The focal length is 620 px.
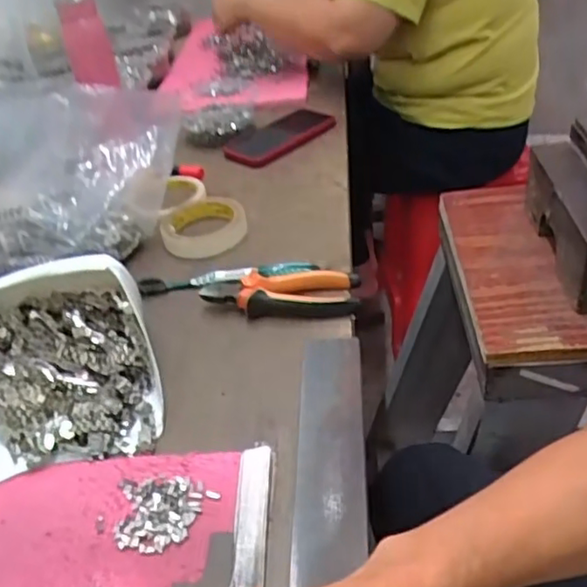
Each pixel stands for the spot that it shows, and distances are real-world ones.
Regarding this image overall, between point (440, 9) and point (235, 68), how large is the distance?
0.38 m

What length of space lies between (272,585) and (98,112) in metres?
0.53

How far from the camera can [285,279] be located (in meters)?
0.62

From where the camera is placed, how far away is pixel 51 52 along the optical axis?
116.5 centimetres

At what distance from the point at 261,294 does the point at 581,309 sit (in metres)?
0.30

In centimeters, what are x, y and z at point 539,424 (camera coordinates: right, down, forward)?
(24.7, 13.2, 62.6)

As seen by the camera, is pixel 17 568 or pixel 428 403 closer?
pixel 17 568

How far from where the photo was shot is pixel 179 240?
0.70 m

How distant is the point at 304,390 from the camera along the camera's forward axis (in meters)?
0.50

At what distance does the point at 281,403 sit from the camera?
50.6cm

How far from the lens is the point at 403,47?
1.17 m

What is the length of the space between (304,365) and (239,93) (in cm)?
68.1

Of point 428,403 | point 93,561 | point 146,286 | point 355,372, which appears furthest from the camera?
point 428,403

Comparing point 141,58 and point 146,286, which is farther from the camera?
point 141,58

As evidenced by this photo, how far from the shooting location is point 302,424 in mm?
478

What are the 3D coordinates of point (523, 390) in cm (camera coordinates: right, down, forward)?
(22.0, 9.2, 59.6)

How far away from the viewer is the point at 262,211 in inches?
29.49

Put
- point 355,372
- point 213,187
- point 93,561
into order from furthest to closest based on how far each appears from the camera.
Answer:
point 213,187 → point 355,372 → point 93,561

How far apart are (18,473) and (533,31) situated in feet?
3.81

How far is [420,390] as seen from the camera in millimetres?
1040

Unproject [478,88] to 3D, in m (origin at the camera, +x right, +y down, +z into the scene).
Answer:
(0.339, -0.376, 1.146)

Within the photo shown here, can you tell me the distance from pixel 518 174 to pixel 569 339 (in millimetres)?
807

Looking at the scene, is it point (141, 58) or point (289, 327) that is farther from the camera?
point (141, 58)
